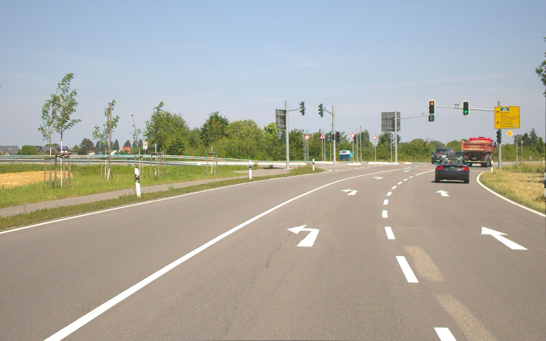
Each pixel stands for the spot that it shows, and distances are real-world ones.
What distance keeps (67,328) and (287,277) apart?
420cm

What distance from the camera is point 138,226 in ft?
65.2

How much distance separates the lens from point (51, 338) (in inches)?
313

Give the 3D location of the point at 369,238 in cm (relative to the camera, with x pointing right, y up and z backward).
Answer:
(178, -128, -1766)

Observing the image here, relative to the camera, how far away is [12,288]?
10.7 m

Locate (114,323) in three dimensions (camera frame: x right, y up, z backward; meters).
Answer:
(-1.40, -1.38, -8.66)

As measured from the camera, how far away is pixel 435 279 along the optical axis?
1188 cm

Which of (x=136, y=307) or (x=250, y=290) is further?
(x=250, y=290)

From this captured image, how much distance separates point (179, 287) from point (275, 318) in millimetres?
2169

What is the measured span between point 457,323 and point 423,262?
511cm

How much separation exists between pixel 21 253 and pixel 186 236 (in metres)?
3.75

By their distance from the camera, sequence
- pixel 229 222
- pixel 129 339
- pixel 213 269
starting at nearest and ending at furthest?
1. pixel 129 339
2. pixel 213 269
3. pixel 229 222

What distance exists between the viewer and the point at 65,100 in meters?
46.1

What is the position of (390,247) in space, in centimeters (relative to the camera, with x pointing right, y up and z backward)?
(194, -131, -1581)

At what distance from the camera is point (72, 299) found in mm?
10090

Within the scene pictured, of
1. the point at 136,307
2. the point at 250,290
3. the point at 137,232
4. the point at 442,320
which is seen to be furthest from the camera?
the point at 137,232

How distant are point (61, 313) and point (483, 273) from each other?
230 inches

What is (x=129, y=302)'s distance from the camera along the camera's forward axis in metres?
9.86

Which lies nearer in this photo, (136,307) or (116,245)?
(136,307)

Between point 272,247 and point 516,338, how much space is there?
7.74 metres

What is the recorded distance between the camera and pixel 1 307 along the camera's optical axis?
368 inches

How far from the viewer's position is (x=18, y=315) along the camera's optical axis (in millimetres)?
8958

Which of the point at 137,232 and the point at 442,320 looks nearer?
the point at 442,320
